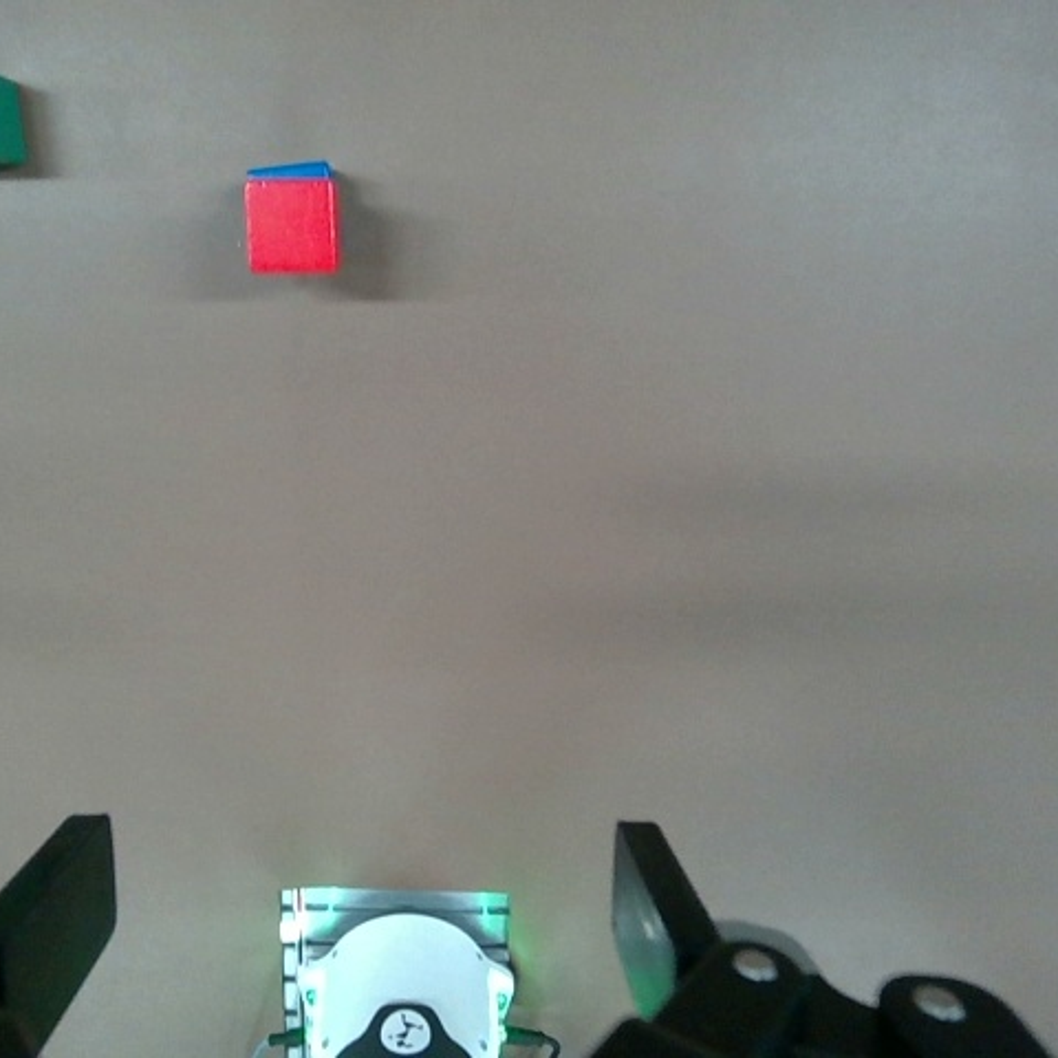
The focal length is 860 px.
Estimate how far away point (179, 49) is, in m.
0.529
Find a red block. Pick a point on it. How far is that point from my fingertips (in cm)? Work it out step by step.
Where the fingertips would meet: at (372, 843), depth ≈ 16.4 cm
Red block: at (294, 232), depth ≈ 49.4 cm
Ahead = object depth - fingertip depth = 49.4 - 16.4 = 33.0 cm
Right of the fingertips ≈ -6.7 cm
Down from the fingertips ≈ -23.4 cm
Total distance = √(ahead² + right² + down²) = √(33.0² + (-6.7)² + (-23.4)²) = 41.0 cm
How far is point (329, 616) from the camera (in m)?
0.647
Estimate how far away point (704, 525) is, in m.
0.628
